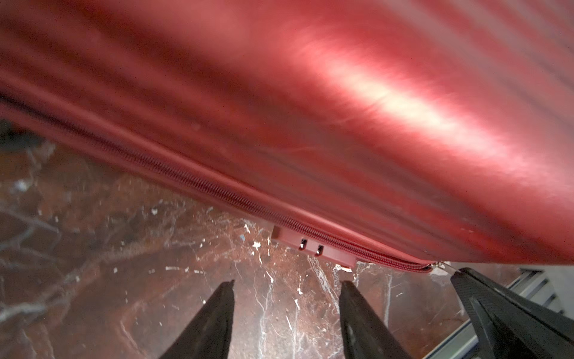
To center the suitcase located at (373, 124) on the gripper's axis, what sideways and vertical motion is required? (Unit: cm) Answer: The alignment correction needed for the suitcase located at (373, 124) in the gripper's frame is 3 centimeters to the right and 7 centimeters up.
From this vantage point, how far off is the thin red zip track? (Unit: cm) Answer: That's 14 centimeters.
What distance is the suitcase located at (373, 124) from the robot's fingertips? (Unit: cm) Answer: 8 centimeters away.
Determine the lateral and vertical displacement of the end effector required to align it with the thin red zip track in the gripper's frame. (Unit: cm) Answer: It needs 8 centimeters to the left and 3 centimeters up.
